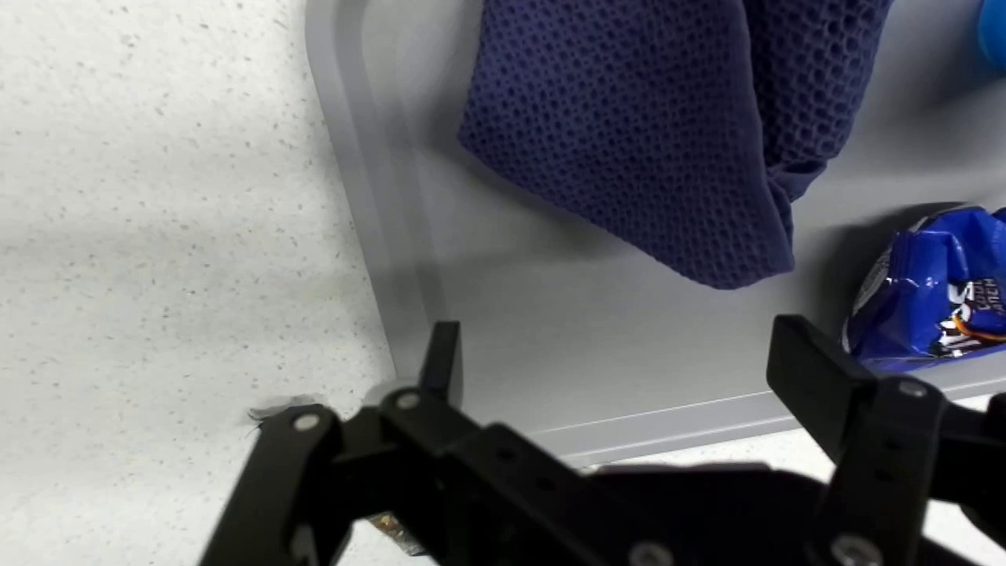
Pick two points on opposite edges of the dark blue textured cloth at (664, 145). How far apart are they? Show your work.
Real span ≈ 14.0 cm
Edge pixels: (462, 145), (844, 145)
Apparent span = 844 - 462 = 382 px
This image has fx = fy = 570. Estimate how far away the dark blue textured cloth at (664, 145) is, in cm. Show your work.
Distance from the camera = focal length * real span / apparent span = 570 * 14.0 / 382 = 20.9 cm
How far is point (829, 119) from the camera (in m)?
0.19
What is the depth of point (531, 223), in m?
0.29
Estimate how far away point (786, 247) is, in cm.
20.1
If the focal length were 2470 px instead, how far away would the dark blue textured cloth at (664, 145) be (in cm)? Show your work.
Distance from the camera = focal length * real span / apparent span = 2470 * 14.0 / 382 = 90.5 cm
